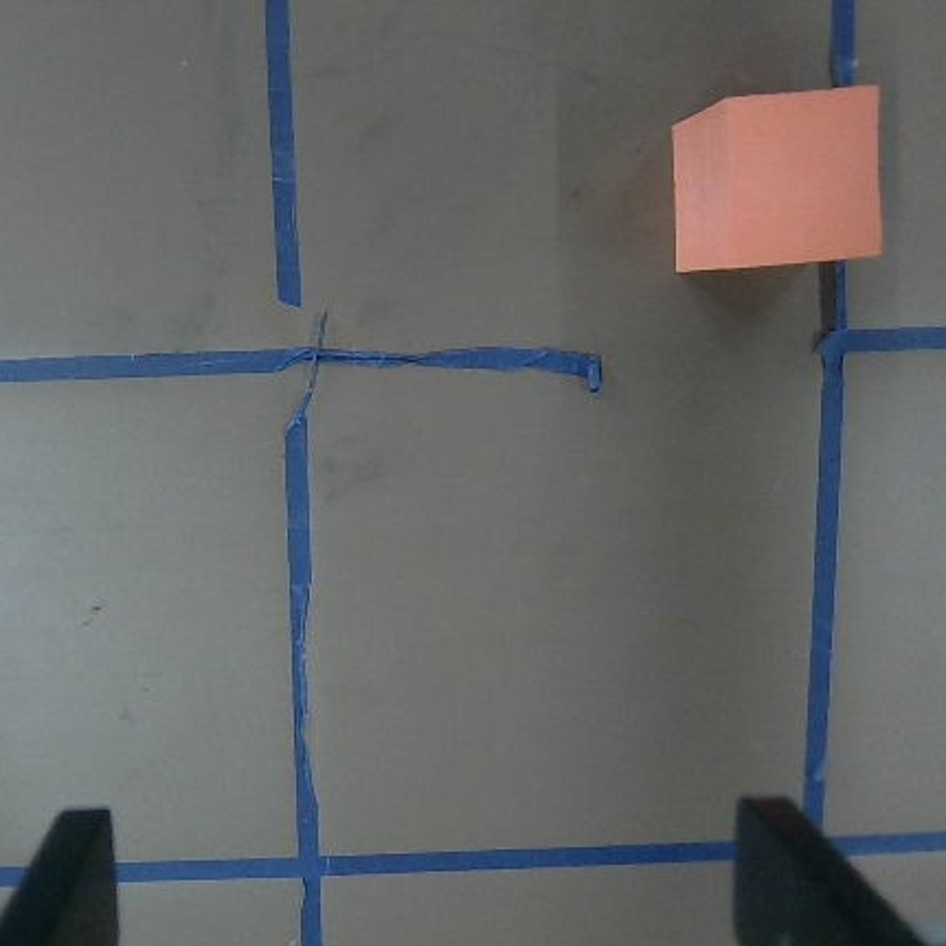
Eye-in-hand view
Which side of the frame should the blue tape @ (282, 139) be slid toward to align with the gripper?
a: right b: left
a: right
Compared to the orange block @ (773, 170), is the blue tape more to the left or to the right in this photo?
a: right b: left
b: left
Is a 60 cm forward movement of the gripper going to undershoot the orange block @ (773, 170) with the fingertips?
a: No b: Yes
a: No
For the gripper to reach the orange block @ (773, 170), is the correct image-space direction down or up?
a: down b: up
b: up
Which way in the image should the gripper move, vertically, to back off from the blue tape? Pick up or down.
a: up b: down
b: down
